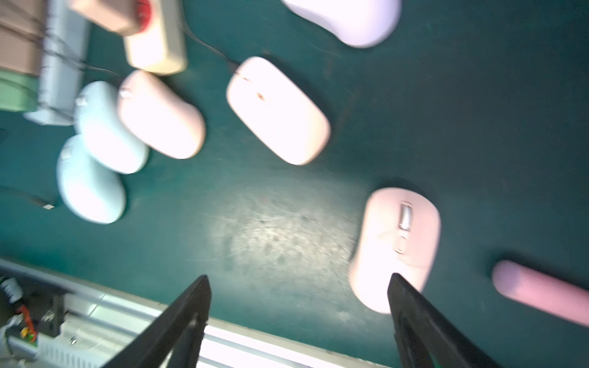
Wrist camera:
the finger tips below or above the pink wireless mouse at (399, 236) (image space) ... below
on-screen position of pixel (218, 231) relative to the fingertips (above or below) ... above
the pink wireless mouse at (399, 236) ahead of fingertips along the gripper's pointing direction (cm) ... 7
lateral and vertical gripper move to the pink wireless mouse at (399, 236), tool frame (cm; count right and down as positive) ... 9, 3
